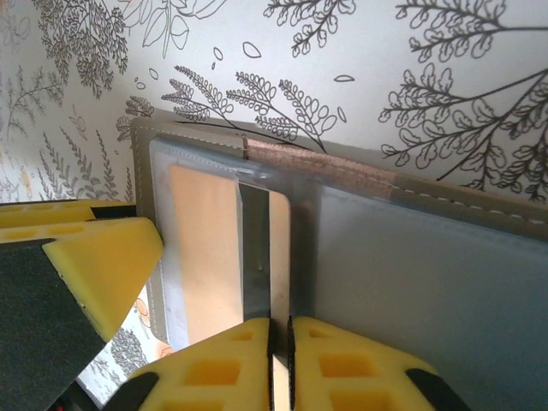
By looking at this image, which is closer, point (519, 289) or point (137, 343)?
point (519, 289)

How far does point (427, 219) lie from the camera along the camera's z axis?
0.210ft

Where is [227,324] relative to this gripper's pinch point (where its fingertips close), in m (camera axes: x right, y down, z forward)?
(-0.018, 0.004, 0.019)

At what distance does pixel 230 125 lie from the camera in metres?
0.10

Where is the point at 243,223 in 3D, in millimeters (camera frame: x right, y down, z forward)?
(-9, 5, 94)

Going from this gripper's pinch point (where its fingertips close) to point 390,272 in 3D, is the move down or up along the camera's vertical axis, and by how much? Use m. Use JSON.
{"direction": "up", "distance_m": 0.021}

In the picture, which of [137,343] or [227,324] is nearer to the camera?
[227,324]

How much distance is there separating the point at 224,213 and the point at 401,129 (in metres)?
0.05

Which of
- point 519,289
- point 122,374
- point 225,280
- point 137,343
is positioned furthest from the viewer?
point 122,374

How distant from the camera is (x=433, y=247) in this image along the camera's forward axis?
0.210 feet

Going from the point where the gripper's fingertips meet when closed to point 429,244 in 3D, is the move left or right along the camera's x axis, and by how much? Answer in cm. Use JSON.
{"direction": "right", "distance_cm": 2.8}

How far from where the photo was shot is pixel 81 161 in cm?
17.9

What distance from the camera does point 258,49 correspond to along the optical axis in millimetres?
89

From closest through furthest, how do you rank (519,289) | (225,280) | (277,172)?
(519,289)
(277,172)
(225,280)

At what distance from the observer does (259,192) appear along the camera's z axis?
8.8 centimetres

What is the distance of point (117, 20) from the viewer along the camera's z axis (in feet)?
0.41

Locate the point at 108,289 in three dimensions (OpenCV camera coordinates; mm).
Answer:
(-52, 26, 102)

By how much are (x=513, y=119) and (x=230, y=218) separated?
0.231 feet

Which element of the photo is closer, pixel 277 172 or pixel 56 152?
pixel 277 172

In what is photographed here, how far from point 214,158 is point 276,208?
2.6 cm

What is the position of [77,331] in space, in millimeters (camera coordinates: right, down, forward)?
(-58, 37, 96)

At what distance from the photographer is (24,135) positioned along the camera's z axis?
0.743 feet

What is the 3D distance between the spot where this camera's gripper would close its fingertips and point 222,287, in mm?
26

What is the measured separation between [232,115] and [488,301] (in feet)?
0.26

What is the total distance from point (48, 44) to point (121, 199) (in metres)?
0.09

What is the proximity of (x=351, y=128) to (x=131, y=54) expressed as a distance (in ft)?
0.31

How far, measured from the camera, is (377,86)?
0.07 metres
